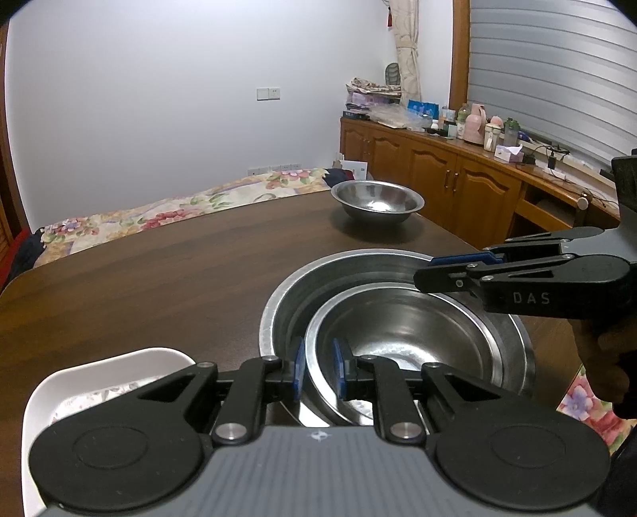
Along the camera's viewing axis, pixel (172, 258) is 32.9 cm out.
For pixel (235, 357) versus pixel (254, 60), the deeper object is pixel (254, 60).
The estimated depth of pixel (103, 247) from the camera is 34.9 cm.
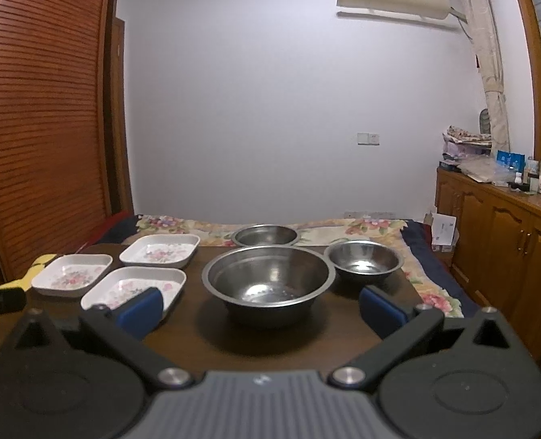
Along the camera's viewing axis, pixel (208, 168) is 229.1 cm out.
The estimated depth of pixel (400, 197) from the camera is 218.0 cm.
